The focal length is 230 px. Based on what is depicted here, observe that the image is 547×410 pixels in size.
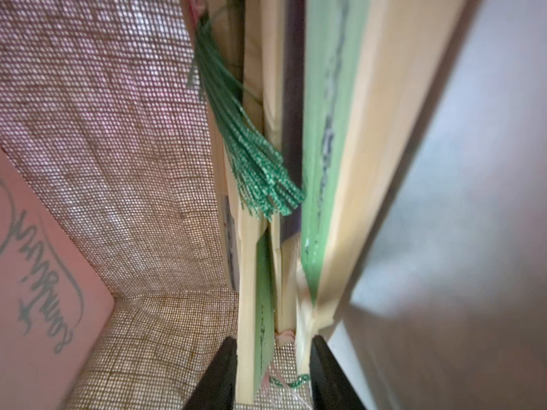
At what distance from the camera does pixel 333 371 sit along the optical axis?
0.070 meters

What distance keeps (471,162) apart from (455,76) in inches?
0.58

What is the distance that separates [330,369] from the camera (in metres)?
0.072

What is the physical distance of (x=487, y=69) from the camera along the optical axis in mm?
39

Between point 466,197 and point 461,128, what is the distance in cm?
1.2

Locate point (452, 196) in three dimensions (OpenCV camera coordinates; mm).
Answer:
(36, -1, 46)

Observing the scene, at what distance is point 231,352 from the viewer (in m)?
0.082

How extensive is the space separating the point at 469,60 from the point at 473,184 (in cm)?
2.0

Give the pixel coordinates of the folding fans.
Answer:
(317,141)

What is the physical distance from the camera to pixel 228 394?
2.95 inches

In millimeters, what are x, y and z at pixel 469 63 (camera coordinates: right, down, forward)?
(34, -23, 41)

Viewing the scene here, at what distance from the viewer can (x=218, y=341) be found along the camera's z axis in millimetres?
224

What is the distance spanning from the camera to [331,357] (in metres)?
0.077

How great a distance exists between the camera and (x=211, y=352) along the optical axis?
216mm
